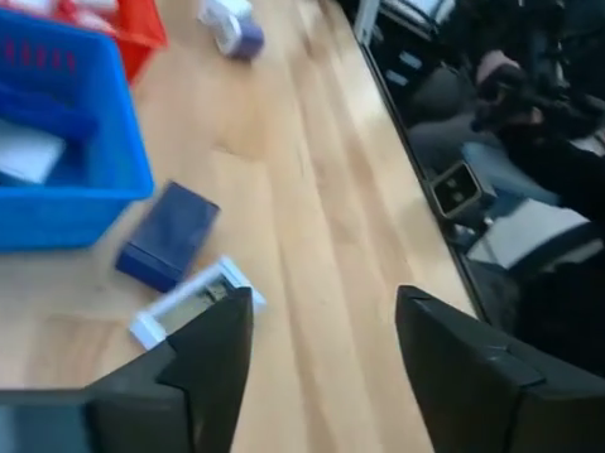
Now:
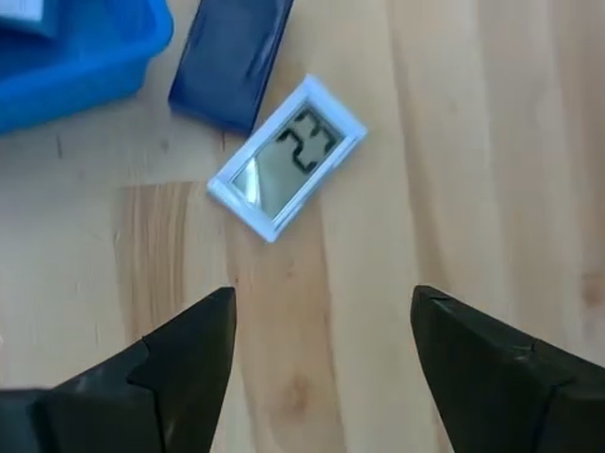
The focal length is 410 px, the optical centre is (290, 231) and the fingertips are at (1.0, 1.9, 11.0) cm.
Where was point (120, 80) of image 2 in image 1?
[90, 222]
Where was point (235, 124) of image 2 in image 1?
[166, 279]
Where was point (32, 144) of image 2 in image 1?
out of view
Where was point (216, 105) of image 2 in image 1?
[157, 260]
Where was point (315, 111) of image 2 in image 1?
[227, 281]
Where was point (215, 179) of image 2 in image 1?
[144, 314]
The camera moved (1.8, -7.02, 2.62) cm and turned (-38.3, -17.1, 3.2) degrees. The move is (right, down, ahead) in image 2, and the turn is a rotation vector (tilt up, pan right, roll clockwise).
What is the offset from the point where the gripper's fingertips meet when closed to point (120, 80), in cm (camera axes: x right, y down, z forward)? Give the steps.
Same point in image 1: (90, 222)
Lens distortion: small
Corrected for the turn = (90, 222) rotated by (38.3, 17.1, -3.2) degrees = (189, -78)
Shift in y = -78 - 80 = -158 px
Pixels from centre = -78 - 231 = -309 px
Depth = (focal length × move down - pixels from centre × move ahead) / shift = (410 × (-7.02) - (-309) × 2.62) / (-158) = (-2878.2 - (-809.58)) / (-158) = -2068.62 / (-158) = 13.1 cm
Right of the camera = (x - centre x) × depth / focal length = (120 - 290) × 13.1 / 410 = -5.4 cm
Down from the camera = (y - centre y) × depth / focal length = (80 - 231) × 13.1 / 410 = -4.8 cm
Offset = (right, down, depth) - fingertips = (-5.4, -4.8, 13.1) - (1.0, 1.9, 11.0) = (-6.4, -6.7, 2.1) cm
If I closed now, would that point be between the fingertips? no
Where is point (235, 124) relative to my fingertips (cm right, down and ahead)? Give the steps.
Same point in image 1: (166, 279)
Lens distortion: small
Corrected for the turn = (166, 279) rotated by (38.3, 17.1, -3.2) degrees = (282, -14)
Shift in y = -14 - 124 = -138 px
Pixels from centre = -14 - 231 = -245 px
Depth = (focal length × move down - pixels from centre × move ahead) / shift = (410 × (-7.02) - (-245) × 2.62) / (-138) = (-2878.2 - (-641.9)) / (-138) = -2236.3 / (-138) = 16.2 cm
Right of the camera = (x - centre x) × depth / focal length = (235 - 290) × 16.2 / 410 = -2.2 cm
Down from the camera = (y - centre y) × depth / focal length = (124 - 231) × 16.2 / 410 = -4.2 cm
Offset = (right, down, depth) - fingertips = (-2.2, -4.2, 16.2) - (1.0, 1.9, 11.0) = (-3.2, -6.1, 5.2) cm
If I closed now, would that point be between the fingertips? no
